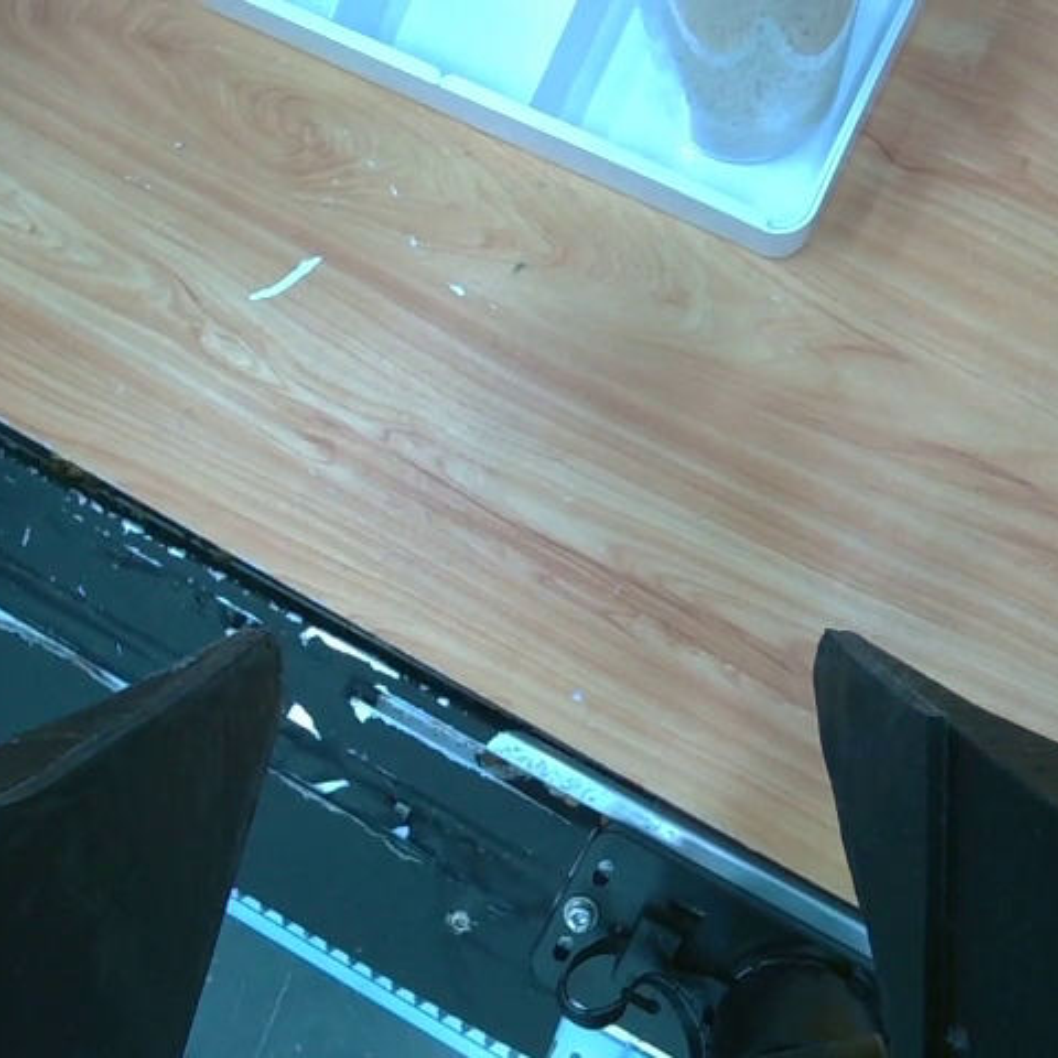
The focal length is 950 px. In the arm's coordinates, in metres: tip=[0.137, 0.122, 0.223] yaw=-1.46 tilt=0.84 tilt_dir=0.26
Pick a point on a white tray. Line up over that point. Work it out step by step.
White tray: at (541, 67)
Going straight down, the gripper lands at: (660, 557)
Gap right in the picture ≈ -0.044 m
Gap up in the picture ≈ 0.183 m
Picture right, in the arm's axes = (cos(yaw), sin(yaw)) = (cos(-1.46), sin(-1.46)) = (0.111, -0.994)
Picture up, in the arm's axes = (-sin(yaw), cos(yaw)) = (0.994, 0.111)
Move = gap right × picture right + gap up × picture up = -0.044 × (0.111, -0.994) + 0.183 × (0.994, 0.111) = (0.177, 0.064) m
Goal = tip + move = (0.137, 0.122) + (0.177, 0.064) = (0.314, 0.186) m
Length of the move = √(0.177² + 0.064²) = 0.188 m
Lined up before moving (within 0.02 m)? 0.188 ≥ 0.02, so no
